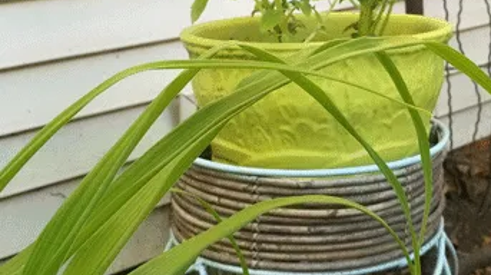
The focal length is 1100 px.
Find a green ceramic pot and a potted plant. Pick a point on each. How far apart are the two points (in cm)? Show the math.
Green ceramic pot: pixel (301, 115), depth ≈ 104.9 cm
Potted plant: pixel (301, 5), depth ≈ 115.0 cm
Offset in the image plane ≈ 11.2 cm
Depth offset = 115.0 - 104.9 = 10.1 cm
Straight-line distance = sqrt(offset in the image plane^2 + depth offset^2) = sqrt(11.2^2 + 10.1^2) = 15.1 cm
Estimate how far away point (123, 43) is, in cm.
142.2
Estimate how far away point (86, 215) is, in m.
0.778
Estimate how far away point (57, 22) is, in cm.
135.3
